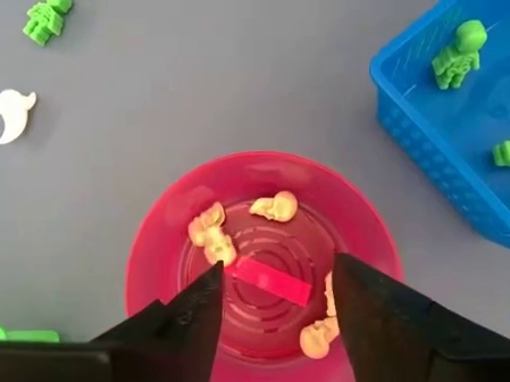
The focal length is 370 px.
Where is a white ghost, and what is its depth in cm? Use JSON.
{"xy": [11, 106], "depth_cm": 21.5}
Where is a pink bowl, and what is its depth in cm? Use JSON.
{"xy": [267, 376], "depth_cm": 18.3}
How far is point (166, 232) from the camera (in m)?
0.18
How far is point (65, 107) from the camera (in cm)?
22.3
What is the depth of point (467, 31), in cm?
16.6
